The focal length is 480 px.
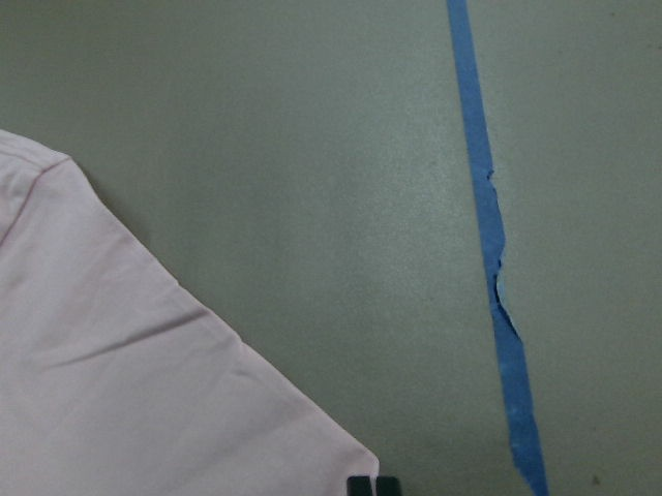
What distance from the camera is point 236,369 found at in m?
0.183

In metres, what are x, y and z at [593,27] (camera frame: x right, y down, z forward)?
(0.130, -0.110, 0.238)

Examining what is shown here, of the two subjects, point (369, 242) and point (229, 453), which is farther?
point (369, 242)

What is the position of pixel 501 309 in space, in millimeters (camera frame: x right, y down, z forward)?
(65, 24, 185)

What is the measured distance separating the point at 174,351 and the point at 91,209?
0.080 metres

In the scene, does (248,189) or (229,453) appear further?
(248,189)

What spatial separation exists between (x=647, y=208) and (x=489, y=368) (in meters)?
0.097

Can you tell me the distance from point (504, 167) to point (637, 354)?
9.0cm

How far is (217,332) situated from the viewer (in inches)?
7.46

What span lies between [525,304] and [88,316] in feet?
0.575

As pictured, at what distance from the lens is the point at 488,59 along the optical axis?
234 mm

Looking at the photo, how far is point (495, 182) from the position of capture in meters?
0.207

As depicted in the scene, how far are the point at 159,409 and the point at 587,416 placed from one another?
0.507 ft

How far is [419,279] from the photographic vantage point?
0.193m

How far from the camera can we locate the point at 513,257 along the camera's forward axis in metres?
0.193

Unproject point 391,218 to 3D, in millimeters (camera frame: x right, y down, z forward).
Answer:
(25, -12, 204)

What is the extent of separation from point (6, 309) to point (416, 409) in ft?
0.564

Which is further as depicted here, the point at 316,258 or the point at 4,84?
the point at 4,84

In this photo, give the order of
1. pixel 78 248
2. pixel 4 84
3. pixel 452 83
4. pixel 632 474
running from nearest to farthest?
pixel 632 474 < pixel 78 248 < pixel 452 83 < pixel 4 84

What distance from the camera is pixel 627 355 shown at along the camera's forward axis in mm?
175

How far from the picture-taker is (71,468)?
0.173 metres

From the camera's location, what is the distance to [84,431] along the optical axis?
0.178 meters

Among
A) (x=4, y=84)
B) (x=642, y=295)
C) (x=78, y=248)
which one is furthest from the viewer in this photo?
(x=4, y=84)
